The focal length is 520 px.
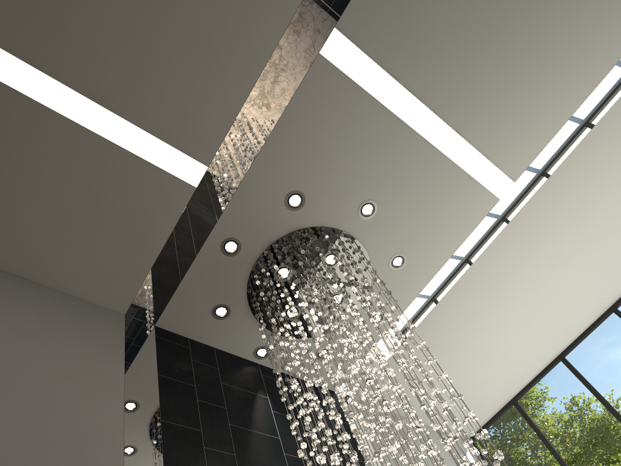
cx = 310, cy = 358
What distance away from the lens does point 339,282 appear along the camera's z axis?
4.99 metres

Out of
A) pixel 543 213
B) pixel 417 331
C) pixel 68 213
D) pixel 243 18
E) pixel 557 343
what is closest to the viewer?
pixel 243 18

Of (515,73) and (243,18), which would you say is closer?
(243,18)

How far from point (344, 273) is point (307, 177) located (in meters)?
0.91

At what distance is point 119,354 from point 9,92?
6.71 ft

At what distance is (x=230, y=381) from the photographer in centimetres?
517

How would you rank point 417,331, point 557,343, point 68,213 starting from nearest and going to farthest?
point 68,213 → point 417,331 → point 557,343

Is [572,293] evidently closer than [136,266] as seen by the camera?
No

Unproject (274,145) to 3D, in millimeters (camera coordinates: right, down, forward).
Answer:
(-297, -1755, 4302)

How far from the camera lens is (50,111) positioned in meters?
3.75

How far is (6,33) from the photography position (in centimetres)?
341

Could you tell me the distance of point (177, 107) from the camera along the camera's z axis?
3940 millimetres

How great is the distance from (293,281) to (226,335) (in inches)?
46.8

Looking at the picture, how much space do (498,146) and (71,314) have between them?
4.12 metres

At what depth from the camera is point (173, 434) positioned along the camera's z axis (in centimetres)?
414

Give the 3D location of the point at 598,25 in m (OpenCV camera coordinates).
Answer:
(2.41, -2.78, 4.37)

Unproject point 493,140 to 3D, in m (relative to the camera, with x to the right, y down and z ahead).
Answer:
(1.68, -2.00, 4.78)

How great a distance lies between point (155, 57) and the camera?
3703 mm

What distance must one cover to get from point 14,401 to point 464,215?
4.27 m

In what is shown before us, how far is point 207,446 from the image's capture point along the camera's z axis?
426cm

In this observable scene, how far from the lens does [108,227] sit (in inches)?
172

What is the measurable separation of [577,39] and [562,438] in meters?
4.45

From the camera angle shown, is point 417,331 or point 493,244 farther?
point 417,331
